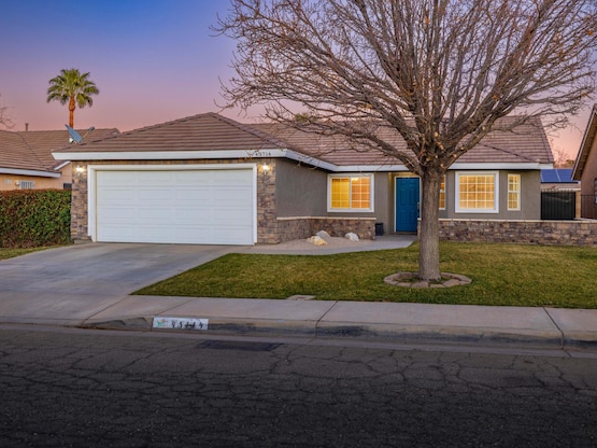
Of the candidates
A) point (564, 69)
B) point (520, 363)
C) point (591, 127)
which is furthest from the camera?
point (591, 127)

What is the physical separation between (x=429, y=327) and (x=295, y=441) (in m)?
4.04

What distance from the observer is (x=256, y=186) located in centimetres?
1721

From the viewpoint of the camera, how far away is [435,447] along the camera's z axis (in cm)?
415

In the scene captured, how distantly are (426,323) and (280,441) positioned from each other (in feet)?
13.9

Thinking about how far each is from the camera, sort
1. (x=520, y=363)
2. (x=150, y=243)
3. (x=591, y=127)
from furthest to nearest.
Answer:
(x=591, y=127) → (x=150, y=243) → (x=520, y=363)

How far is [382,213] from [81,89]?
32.7m

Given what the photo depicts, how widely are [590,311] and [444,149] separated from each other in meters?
3.57

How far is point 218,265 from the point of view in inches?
523

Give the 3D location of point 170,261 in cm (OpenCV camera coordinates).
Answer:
(-314, 91, 1427)

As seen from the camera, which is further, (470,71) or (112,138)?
(112,138)

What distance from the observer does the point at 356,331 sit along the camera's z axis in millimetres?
8016

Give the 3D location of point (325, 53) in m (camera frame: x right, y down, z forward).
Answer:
(0.46, -2.94, 10.01)

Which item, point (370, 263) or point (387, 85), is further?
point (370, 263)

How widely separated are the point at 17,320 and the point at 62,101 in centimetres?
4126

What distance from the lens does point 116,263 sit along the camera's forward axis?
14.1 metres

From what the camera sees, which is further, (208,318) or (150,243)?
(150,243)

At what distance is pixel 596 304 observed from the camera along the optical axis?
9229 mm

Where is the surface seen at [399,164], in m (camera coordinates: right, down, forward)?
(3.61, -2.13, 20.79)

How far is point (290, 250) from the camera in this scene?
1596cm

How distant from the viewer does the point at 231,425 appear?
4584mm

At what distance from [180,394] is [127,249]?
1179 centimetres

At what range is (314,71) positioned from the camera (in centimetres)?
1011
